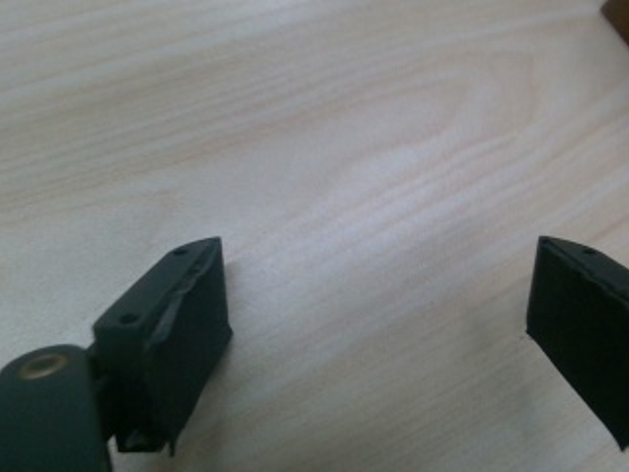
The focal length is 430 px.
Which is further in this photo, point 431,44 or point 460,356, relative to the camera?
point 431,44

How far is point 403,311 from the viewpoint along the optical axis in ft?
0.365

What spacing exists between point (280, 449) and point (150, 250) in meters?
0.058

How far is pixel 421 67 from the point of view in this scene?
0.136 m

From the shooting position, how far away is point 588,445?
0.105 m

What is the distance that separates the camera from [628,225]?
0.410 ft

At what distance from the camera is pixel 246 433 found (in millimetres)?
99

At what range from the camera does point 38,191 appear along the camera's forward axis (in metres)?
0.112

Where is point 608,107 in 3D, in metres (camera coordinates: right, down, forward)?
(0.099, -0.044, 0.138)

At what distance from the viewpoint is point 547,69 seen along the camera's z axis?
14.1cm

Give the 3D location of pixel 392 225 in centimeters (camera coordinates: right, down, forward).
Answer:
(2.2, -0.3, 11.8)

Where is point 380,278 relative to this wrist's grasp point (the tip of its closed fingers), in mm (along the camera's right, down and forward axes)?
(2, 5, 1)

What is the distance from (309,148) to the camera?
4.84 inches

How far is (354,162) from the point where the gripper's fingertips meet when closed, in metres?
0.030

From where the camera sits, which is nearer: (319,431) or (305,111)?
(319,431)

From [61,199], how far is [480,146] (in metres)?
0.119

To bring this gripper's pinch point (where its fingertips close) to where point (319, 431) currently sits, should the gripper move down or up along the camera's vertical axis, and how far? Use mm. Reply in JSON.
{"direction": "down", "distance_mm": 40}

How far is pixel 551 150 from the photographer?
5.14 inches

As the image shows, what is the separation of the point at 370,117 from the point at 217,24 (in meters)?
0.056

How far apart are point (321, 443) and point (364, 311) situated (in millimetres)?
33

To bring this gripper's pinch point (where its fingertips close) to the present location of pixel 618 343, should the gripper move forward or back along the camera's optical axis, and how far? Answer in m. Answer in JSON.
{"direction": "back", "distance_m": 0.048}

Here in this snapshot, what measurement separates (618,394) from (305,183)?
0.084 metres

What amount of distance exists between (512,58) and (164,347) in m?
0.141

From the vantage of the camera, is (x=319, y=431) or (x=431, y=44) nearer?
(x=319, y=431)

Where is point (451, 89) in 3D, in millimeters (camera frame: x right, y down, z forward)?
(44, -47, 134)
